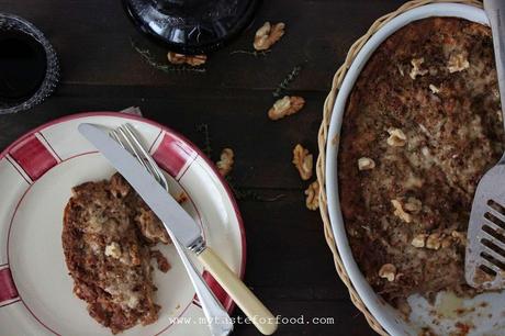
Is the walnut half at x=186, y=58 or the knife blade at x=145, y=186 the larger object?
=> It's the knife blade.
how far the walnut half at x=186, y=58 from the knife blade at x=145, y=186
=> I get 13.3 cm.
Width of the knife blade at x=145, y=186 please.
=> That'd be about 1.8 cm.
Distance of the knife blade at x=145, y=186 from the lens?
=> Close to 90.1 cm.
